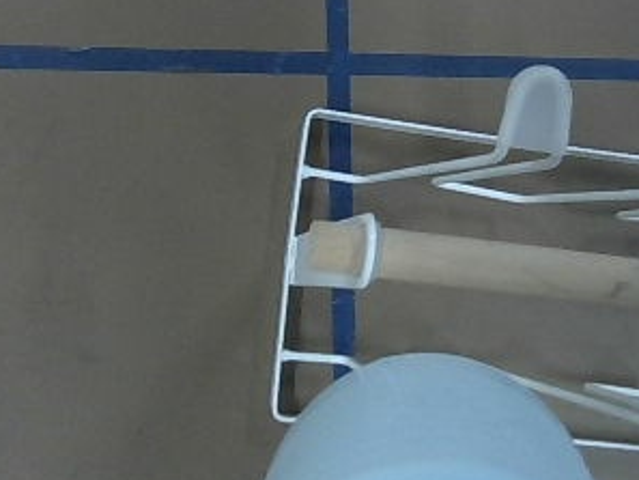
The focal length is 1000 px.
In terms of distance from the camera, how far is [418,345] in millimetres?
439

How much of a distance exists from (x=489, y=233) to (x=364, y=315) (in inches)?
2.66

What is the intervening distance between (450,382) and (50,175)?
0.297 metres

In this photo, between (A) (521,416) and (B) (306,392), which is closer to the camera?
(A) (521,416)

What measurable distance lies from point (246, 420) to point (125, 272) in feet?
0.266

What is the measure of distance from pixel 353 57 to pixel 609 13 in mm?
123

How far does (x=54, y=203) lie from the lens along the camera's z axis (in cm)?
42.3

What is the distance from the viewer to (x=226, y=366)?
1.404 ft

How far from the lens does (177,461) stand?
42.3 cm

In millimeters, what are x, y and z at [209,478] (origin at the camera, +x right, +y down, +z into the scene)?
(-46, 101, 424)

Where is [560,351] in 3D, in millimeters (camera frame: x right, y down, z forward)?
(109, 50, 447)

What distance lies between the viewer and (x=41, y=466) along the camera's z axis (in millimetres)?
416

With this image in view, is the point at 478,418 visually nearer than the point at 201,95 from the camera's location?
Yes

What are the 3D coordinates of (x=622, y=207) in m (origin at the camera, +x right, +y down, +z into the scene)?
(0.139, -0.015, 0.455)

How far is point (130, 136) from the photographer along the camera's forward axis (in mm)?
428

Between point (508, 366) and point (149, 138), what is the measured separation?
0.186 m

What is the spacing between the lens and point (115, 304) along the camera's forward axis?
0.423 meters

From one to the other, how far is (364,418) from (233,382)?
0.917ft

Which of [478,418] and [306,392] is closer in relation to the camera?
[478,418]

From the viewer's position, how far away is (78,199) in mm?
424

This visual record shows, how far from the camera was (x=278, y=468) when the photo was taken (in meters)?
0.156
